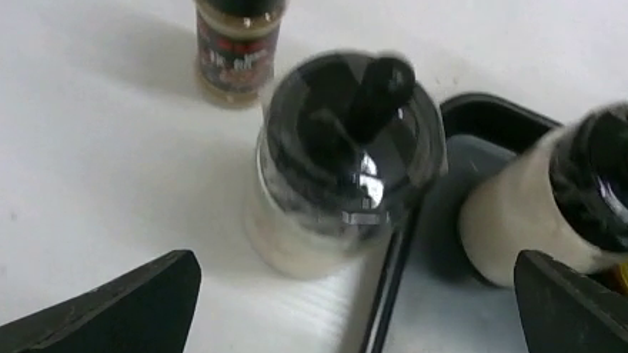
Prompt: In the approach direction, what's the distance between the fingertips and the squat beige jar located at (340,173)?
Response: ~38 mm

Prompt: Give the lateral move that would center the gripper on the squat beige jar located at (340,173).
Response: left: 5 mm

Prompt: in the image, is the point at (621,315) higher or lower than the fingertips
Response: lower

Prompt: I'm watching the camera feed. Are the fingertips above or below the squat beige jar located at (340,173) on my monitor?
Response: below

